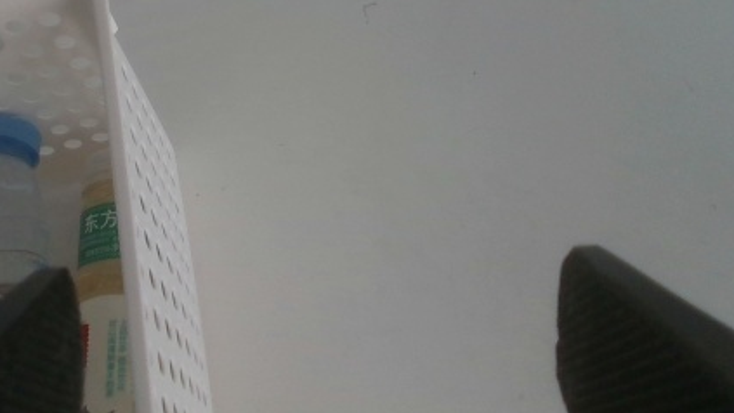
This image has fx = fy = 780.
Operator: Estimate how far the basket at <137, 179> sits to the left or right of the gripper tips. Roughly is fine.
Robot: Left 6 cm.
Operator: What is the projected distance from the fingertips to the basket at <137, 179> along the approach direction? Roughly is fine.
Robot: ~16 cm.
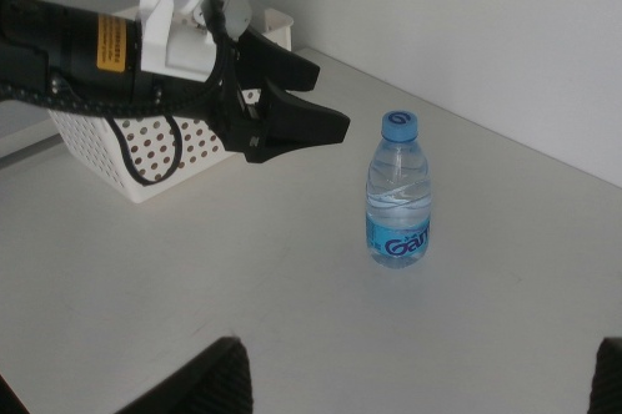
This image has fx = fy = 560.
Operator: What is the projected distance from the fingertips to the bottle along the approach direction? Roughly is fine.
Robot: ~39 cm.
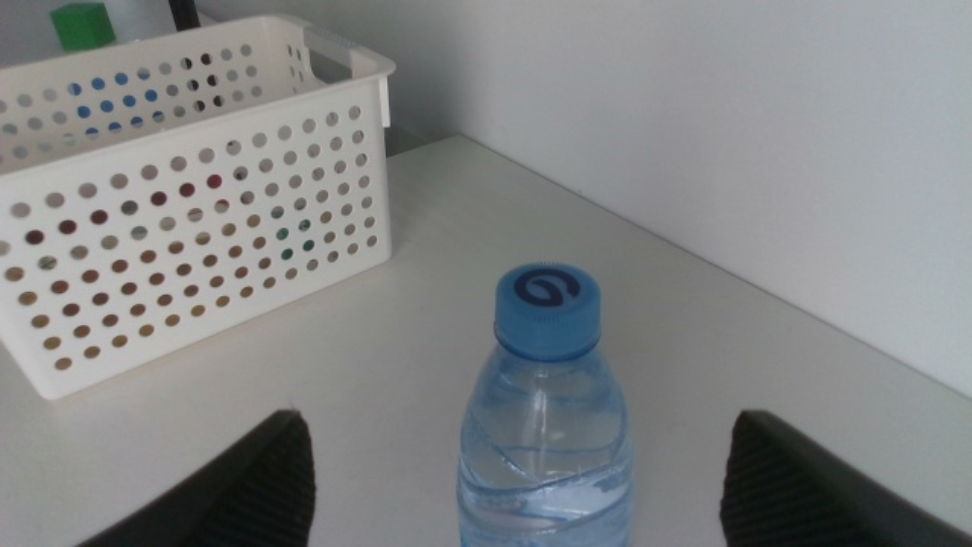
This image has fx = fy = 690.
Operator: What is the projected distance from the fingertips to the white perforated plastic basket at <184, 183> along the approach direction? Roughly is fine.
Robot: ~28 cm.
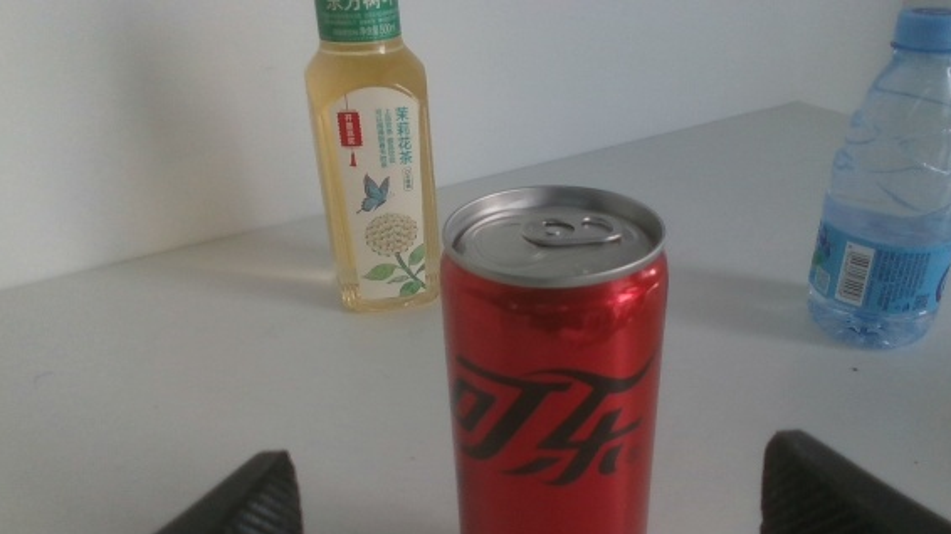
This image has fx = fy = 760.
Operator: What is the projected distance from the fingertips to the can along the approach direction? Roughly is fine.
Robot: ~5 cm.
